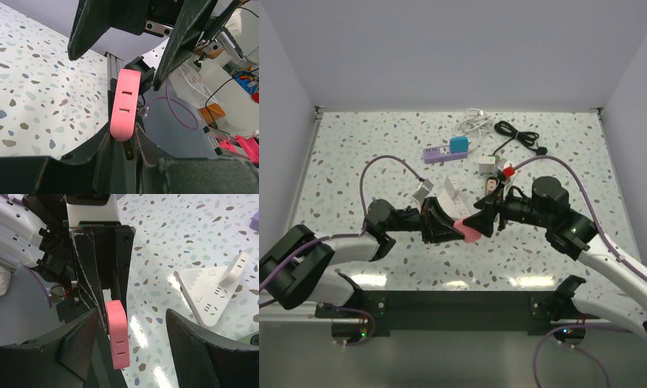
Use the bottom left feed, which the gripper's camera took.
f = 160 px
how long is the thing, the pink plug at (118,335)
2.7 inches.
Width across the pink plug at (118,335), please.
0.7 inches.
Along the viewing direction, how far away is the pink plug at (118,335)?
5.7 inches.
